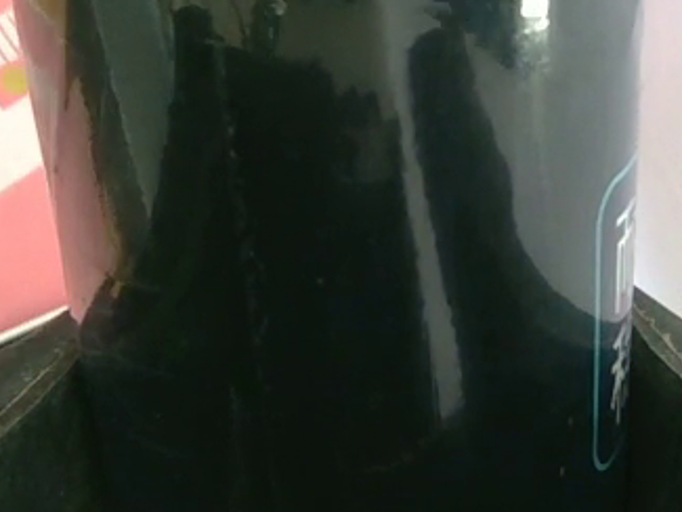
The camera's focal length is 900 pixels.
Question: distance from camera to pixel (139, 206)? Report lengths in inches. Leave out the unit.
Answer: 3.1

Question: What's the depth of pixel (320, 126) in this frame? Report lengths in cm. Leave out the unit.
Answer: 7.1

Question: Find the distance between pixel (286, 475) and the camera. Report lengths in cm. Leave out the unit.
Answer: 8.5

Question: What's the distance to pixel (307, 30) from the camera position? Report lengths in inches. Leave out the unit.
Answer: 2.7

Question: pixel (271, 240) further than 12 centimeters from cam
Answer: No

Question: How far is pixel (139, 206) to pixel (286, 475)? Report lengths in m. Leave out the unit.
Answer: 0.028

